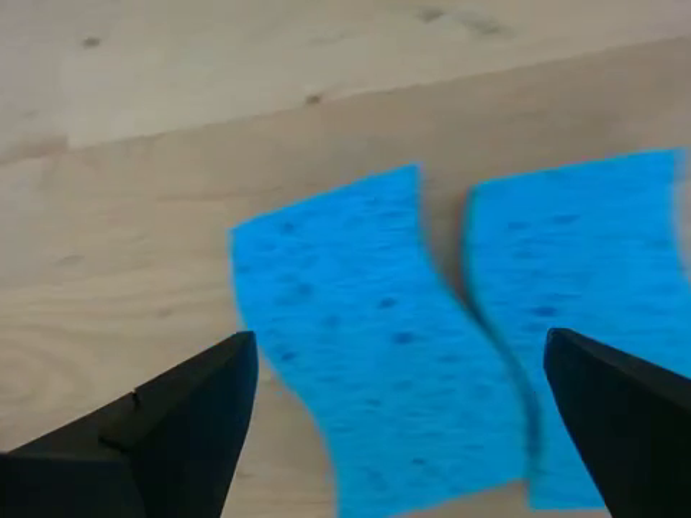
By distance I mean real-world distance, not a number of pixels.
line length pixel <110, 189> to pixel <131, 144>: 0.02 meters
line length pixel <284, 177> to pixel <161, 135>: 0.05 meters
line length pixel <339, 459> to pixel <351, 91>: 0.13 meters
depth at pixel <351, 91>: 0.17 meters
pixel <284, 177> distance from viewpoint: 0.17 meters
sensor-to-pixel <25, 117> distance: 0.18 meters
